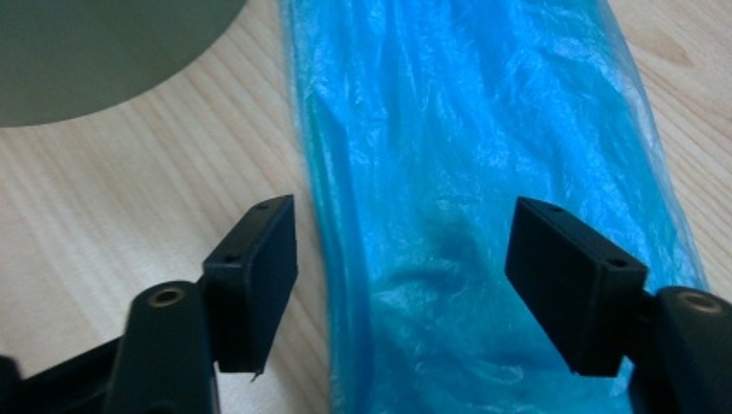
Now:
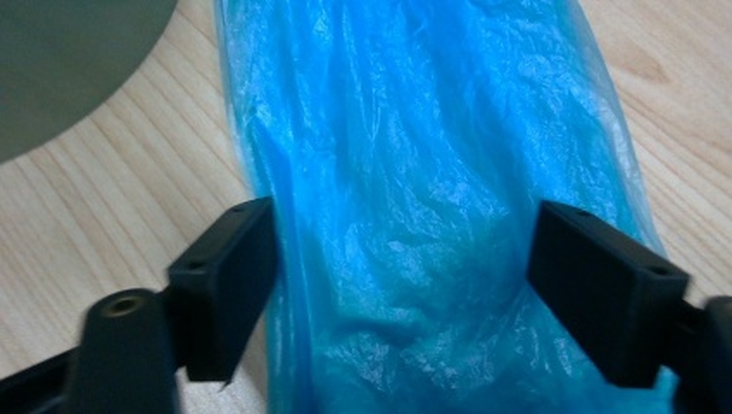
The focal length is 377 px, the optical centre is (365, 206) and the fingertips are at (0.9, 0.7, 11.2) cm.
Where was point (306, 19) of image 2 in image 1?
[362, 6]
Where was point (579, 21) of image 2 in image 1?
[605, 11]
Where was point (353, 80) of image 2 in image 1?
[404, 60]
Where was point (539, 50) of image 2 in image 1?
[573, 34]
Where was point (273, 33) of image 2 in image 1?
[334, 18]
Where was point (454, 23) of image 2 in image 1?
[497, 9]
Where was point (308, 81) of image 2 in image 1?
[363, 61]
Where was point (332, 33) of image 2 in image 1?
[385, 19]
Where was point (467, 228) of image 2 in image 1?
[507, 189]
